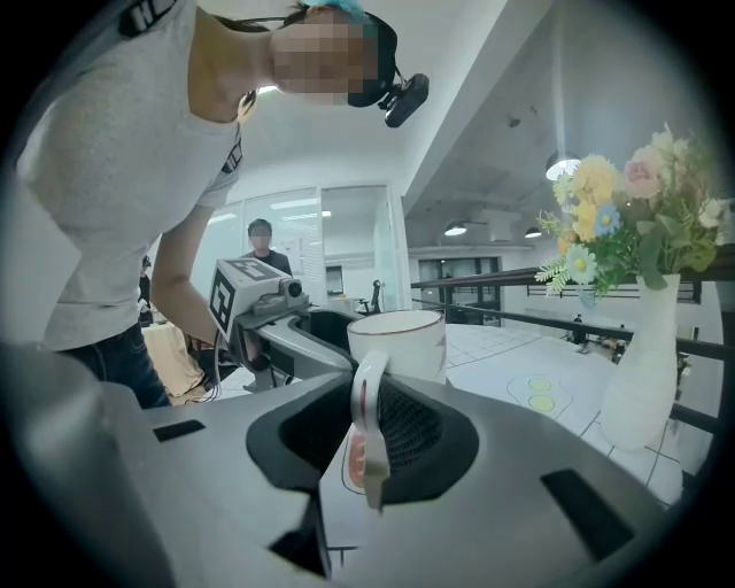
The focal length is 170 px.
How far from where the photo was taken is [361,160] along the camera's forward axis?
2.047 meters

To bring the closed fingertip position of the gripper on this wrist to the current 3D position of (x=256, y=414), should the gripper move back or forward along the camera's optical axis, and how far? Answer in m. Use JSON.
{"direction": "back", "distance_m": 0.051}

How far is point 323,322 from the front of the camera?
0.598 feet

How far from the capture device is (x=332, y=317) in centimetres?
18.2

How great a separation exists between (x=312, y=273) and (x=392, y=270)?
0.971 meters

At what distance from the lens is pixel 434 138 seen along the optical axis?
1.055 meters

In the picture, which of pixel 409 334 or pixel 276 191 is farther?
pixel 276 191

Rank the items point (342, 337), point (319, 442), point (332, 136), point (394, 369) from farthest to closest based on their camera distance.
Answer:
point (332, 136), point (342, 337), point (394, 369), point (319, 442)

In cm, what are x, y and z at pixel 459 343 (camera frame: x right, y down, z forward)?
(30.4, 17.3, 52.0)

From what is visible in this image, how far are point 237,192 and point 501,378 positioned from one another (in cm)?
313.1

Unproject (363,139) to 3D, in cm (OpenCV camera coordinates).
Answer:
(-6.1, -209.7, 192.8)

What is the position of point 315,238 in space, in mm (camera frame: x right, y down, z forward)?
(-656, -665, 2051)

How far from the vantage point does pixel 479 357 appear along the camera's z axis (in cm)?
39.5

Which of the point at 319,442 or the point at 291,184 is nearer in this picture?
the point at 319,442

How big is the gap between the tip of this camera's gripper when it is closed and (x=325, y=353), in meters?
0.025

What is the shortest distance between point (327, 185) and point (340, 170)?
0.288 m

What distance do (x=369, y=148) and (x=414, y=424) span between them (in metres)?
2.873

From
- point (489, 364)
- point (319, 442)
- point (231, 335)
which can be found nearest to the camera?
point (319, 442)

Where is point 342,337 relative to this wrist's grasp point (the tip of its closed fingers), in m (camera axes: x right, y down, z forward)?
(-0.020, -0.004, 0.075)

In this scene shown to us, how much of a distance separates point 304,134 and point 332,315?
272.1cm

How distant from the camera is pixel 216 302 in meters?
0.135

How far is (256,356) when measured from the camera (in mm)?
127

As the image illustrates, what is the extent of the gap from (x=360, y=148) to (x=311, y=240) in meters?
1.505

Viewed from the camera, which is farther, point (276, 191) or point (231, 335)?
point (276, 191)

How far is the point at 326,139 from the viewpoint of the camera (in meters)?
1.857

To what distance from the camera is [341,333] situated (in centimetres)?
18.2

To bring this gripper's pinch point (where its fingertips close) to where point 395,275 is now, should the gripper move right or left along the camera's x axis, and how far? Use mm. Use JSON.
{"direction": "right", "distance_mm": 338}
